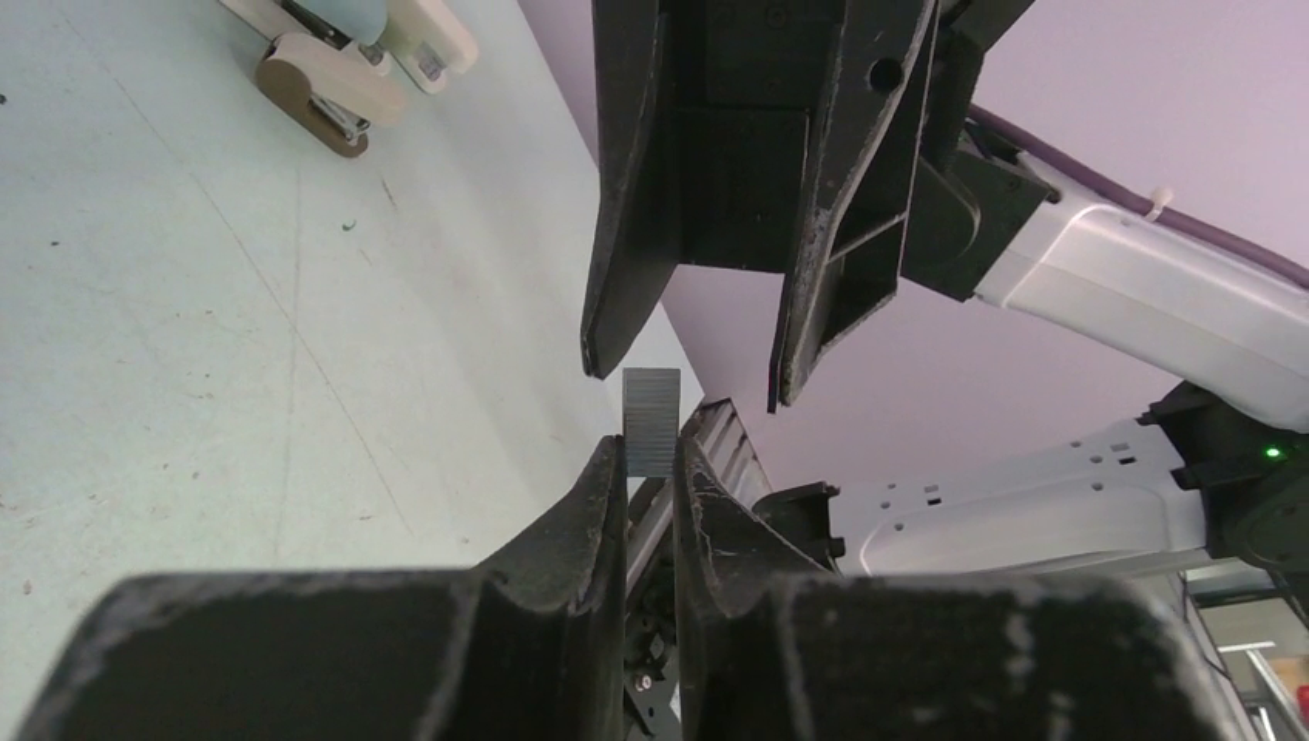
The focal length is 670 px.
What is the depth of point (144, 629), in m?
0.03
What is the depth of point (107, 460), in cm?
22.8
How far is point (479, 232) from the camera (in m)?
0.47
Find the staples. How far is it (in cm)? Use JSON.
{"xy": [652, 417], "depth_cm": 14.6}
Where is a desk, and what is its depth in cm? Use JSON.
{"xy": [187, 309], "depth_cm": 27.1}
